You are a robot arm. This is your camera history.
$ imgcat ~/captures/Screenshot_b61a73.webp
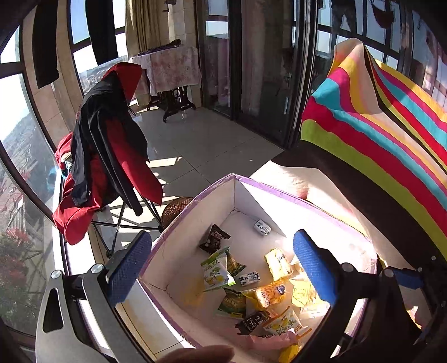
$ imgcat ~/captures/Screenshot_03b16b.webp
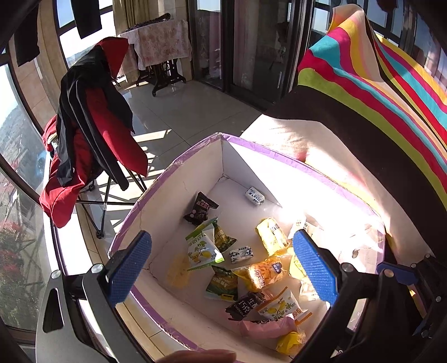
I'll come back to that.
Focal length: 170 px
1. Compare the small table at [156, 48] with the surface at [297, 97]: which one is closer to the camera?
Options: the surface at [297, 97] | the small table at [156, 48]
the surface at [297, 97]
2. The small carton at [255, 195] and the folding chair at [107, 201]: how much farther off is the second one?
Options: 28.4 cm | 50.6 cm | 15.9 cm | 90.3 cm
28.4 cm
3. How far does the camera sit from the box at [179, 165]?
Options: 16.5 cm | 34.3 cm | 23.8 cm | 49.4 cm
23.8 cm
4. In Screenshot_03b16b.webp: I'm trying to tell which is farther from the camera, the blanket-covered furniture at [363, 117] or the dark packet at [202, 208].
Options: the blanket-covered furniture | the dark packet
the dark packet
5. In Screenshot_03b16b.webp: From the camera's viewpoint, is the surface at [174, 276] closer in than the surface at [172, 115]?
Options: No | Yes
Yes
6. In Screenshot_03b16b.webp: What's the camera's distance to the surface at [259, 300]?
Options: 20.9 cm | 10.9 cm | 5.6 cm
20.9 cm
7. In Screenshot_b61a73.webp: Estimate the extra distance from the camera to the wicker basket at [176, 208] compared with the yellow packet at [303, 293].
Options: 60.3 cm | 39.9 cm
60.3 cm
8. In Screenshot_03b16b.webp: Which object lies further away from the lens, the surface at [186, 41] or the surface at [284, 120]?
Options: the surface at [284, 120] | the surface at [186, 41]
the surface at [186, 41]
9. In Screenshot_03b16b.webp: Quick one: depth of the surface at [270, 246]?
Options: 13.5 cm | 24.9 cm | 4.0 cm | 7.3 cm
24.9 cm
